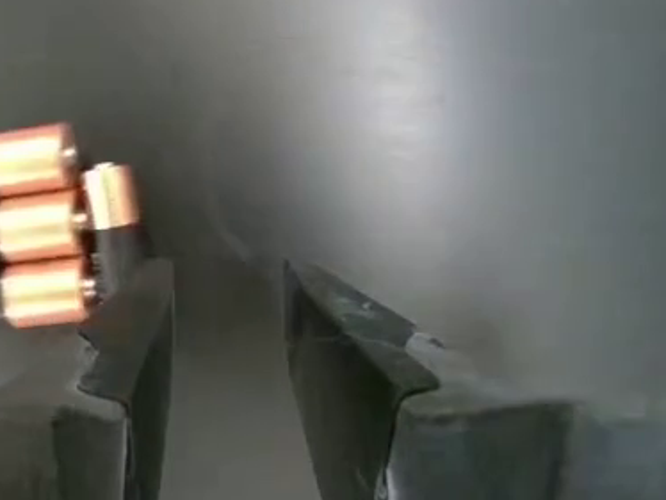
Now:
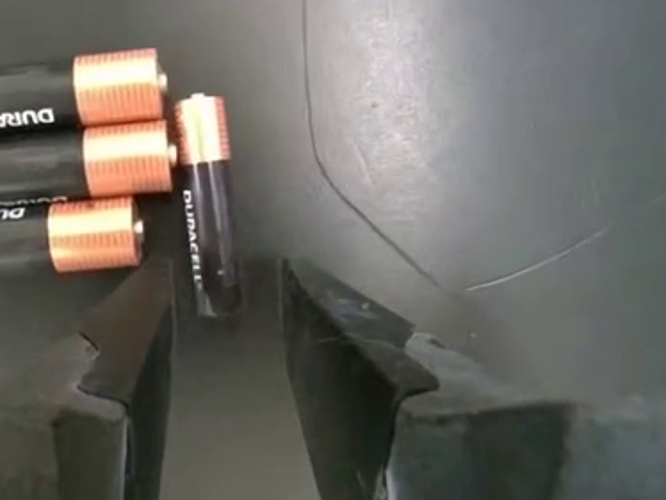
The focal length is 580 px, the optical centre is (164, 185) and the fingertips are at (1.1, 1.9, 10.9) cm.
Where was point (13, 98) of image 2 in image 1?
out of view
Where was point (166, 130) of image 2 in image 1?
[74, 199]
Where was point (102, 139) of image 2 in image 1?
[13, 210]
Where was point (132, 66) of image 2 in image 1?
[37, 143]
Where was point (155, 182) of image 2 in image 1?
[68, 247]
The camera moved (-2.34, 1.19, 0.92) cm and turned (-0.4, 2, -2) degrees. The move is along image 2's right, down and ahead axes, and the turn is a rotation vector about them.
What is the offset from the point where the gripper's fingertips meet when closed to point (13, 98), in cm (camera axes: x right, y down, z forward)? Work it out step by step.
Same point in image 1: out of view, so can't triangulate
Depth ≈ 10.8 cm
Right of the camera = (x − centre x) × depth / focal length = (13 − 164) × 10.8 / 580 = -2.8 cm
Down from the camera = (y − centre y) × depth / focal length = (98 − 185) × 10.8 / 580 = -1.6 cm
Offset = (right, down, depth) − fingertips = (-2.8, -1.6, 10.8) − (1.1, 1.9, 10.9) = (-3.9, -3.5, -0.1) cm
Is that point where the fingertips would close? no
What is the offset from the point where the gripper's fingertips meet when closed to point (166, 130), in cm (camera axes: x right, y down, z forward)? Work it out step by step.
Same point in image 1: (74, 199)
Lens distortion: small
Without the rotation = (74, 199) rotated by (0.4, -2, 2) degrees = (53, 191)
Parallax in x = 53 − 166 = -113 px
Pixels from centre = 53 − 164 = -111 px
Depth = (focal length × move right − pixels from centre × move ahead) / parallax = (580 × (-2.34) − (-111) × 0.92) / (-113) = (-1357.2 − (-102.12)) / (-113) = -1255.08 / (-113) = 11.1 cm
Right of the camera = (x − centre x) × depth / focal length = (166 − 164) × 11.1 / 580 = 0.0 cm
Down from the camera = (y − centre y) × depth / focal length = (130 − 185) × 11.1 / 580 = -1.1 cm
Offset = (right, down, depth) − fingertips = (0.0, -1.1, 11.1) − (1.1, 1.9, 10.9) = (-1.1, -3.0, 0.2) cm
Is that point where the fingertips would close? no
